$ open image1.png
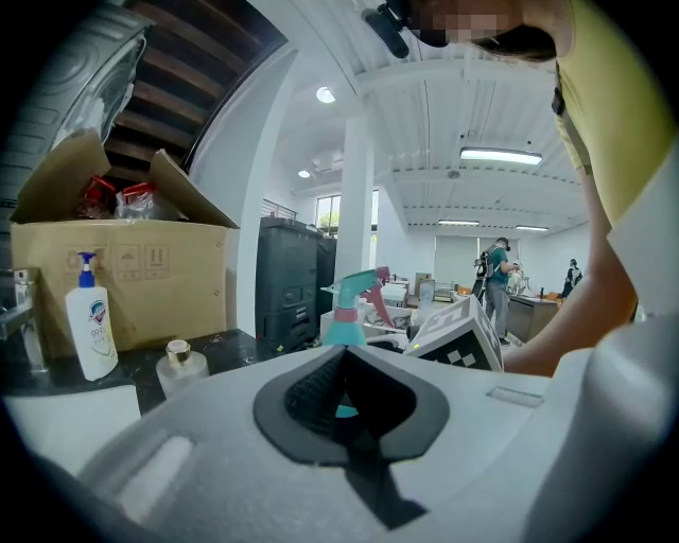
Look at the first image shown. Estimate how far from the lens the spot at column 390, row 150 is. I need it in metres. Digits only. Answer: 2.10
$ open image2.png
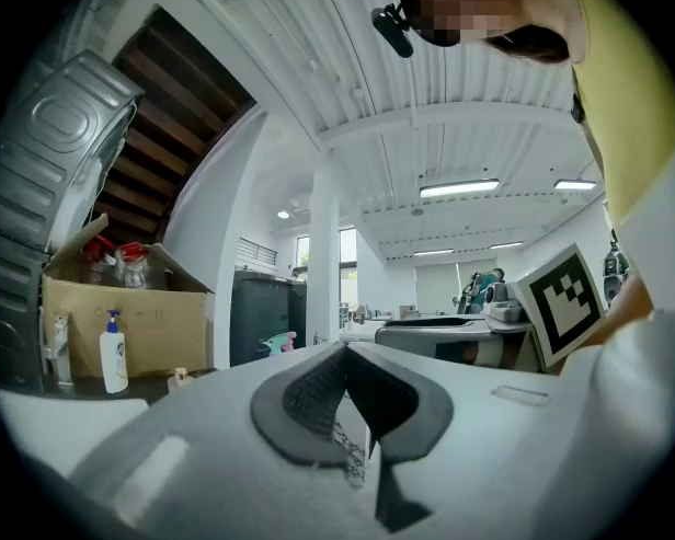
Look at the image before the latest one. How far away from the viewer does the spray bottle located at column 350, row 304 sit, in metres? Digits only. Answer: 0.20
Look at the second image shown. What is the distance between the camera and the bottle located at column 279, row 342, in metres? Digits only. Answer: 0.34
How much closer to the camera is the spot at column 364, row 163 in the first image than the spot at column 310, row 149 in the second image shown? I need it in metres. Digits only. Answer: 0.22
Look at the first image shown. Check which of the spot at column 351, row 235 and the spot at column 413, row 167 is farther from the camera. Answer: spot at column 413, row 167
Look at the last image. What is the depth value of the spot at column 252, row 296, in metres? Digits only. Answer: 1.07
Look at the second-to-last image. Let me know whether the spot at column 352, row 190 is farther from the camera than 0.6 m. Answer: Yes
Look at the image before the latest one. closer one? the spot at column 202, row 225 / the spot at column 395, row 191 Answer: spot at column 202, row 225
